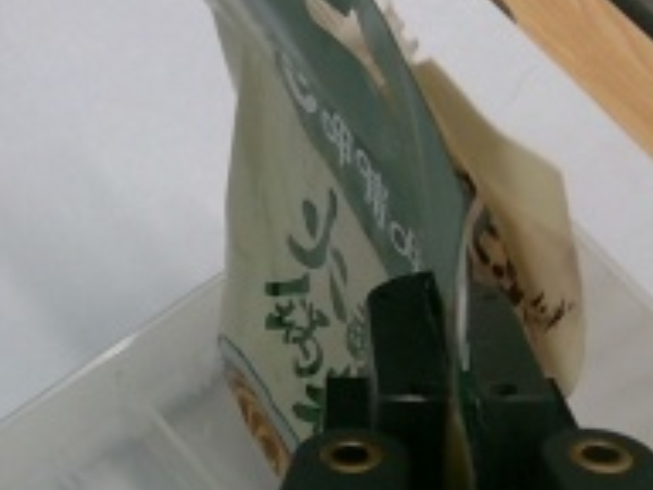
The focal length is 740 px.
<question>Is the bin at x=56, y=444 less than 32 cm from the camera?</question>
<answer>Yes.</answer>
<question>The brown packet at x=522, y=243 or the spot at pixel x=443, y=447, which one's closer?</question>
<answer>spot at pixel x=443, y=447</answer>
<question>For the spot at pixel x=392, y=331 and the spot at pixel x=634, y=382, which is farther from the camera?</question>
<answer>spot at pixel x=634, y=382</answer>
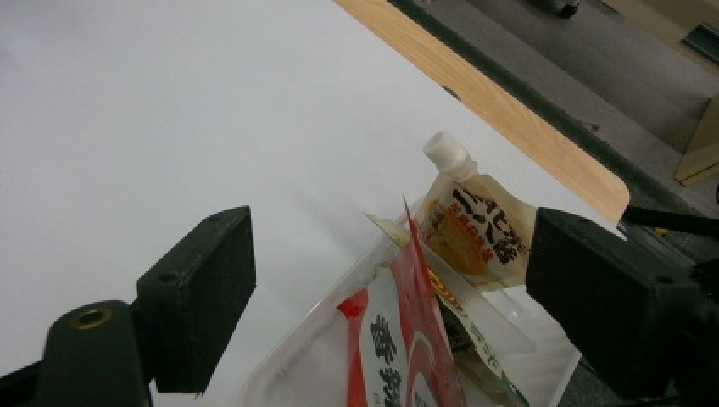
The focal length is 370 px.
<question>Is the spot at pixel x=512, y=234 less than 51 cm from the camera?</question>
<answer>Yes.</answer>
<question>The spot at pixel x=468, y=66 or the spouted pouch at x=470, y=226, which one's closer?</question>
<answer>spouted pouch at x=470, y=226</answer>
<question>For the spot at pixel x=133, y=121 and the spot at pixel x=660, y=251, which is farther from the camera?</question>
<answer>spot at pixel x=660, y=251</answer>
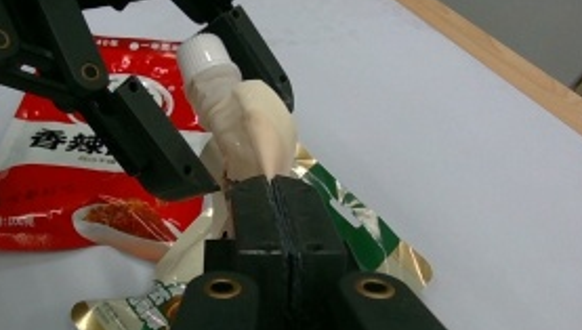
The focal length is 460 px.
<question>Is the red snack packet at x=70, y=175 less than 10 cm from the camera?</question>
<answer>No.</answer>
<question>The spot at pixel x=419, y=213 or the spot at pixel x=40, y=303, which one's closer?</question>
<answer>spot at pixel x=40, y=303</answer>
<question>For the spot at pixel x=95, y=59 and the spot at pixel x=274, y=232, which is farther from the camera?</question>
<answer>spot at pixel x=95, y=59</answer>
